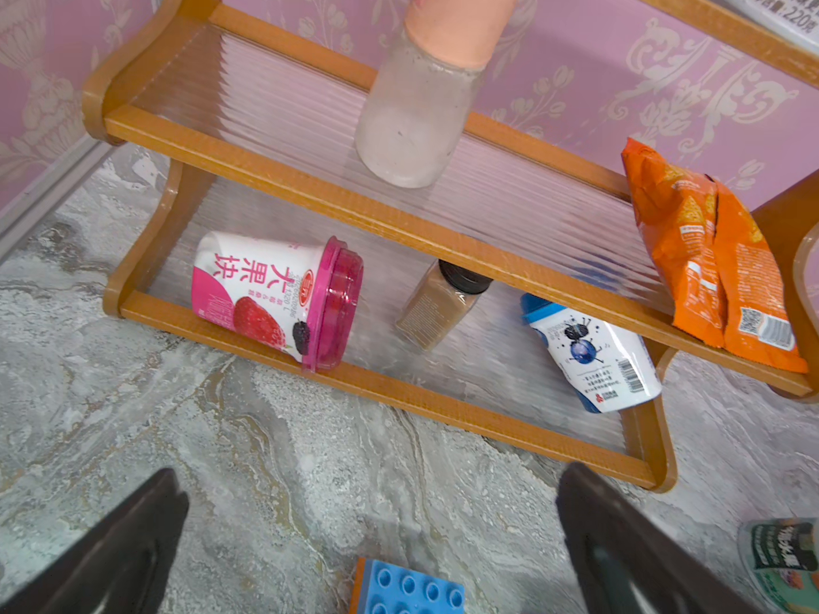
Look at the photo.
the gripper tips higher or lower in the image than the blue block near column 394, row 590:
higher
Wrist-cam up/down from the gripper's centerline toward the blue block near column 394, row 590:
down
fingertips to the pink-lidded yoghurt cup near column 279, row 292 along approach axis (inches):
6.5
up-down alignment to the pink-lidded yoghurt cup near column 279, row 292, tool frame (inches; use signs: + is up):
-1.9
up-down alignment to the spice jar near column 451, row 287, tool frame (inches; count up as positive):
-2.2
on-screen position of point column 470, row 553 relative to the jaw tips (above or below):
below
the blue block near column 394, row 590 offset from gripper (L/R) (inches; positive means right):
0.5
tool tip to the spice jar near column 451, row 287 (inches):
8.0
